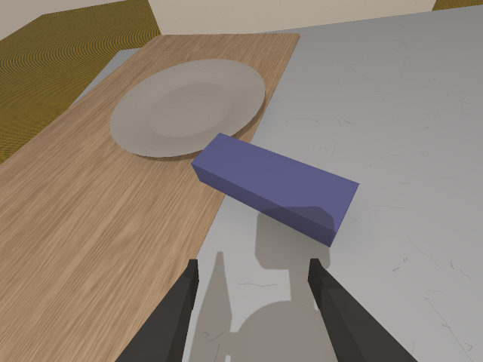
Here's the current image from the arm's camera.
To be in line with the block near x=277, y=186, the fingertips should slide 24 mm right.
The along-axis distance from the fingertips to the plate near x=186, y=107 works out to 244 mm.
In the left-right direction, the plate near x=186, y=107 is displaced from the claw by 87 mm left.
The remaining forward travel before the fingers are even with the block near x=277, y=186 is 67 mm.
